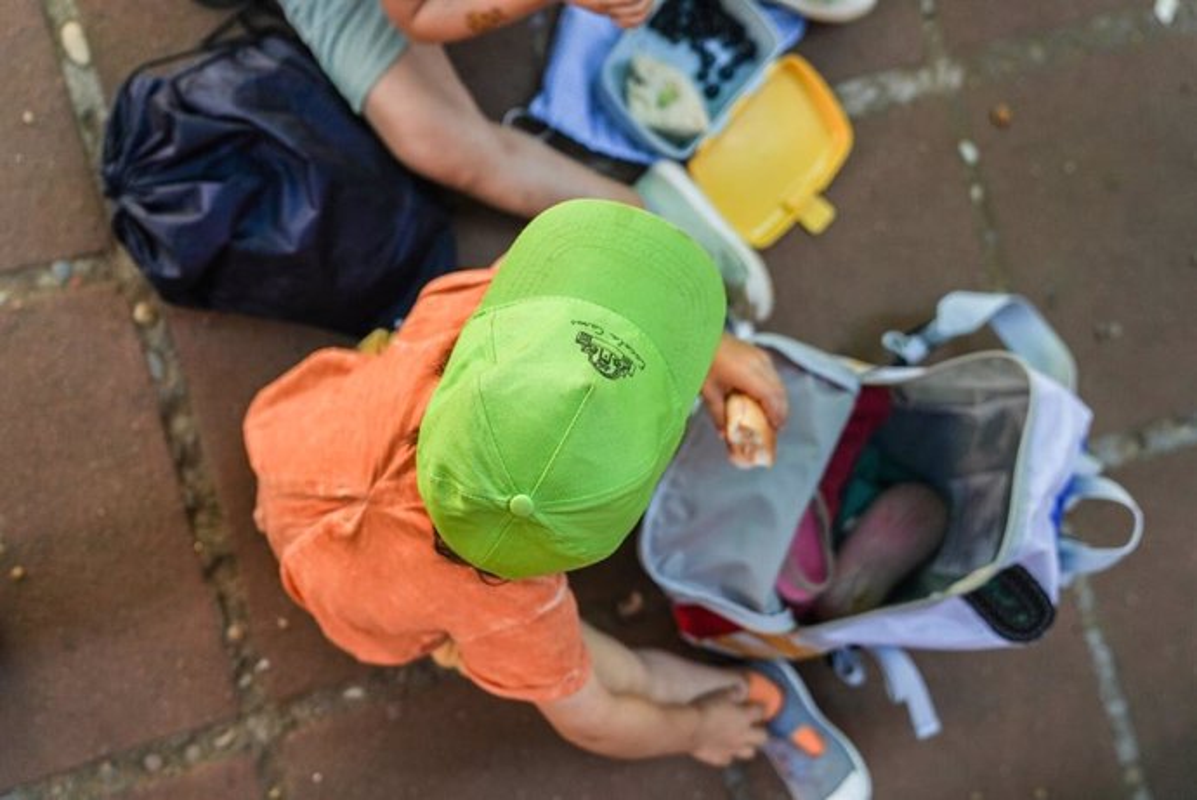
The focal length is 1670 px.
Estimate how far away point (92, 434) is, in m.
1.366
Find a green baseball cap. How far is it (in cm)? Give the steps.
Location: (569, 391)
Endpoints: (479, 568), (656, 217)
Size in the image = √((656 − 479)² + (568 − 217)²) = 393 px
Real size ≈ 23.1 cm
Distance = focal length × real size ÷ size in the image = 1670 × 23.1 ÷ 393 = 98.2 cm
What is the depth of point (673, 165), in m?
1.425
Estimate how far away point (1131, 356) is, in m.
1.542
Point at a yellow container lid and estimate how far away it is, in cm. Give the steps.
Location: (776, 155)
Endpoints: (741, 235), (812, 68)
Size in the image = √((812 − 741)² + (235 − 68)²) = 181 px
Real size ≈ 15.9 cm
Distance = focal length × real size ÷ size in the image = 1670 × 15.9 ÷ 181 = 146.7 cm
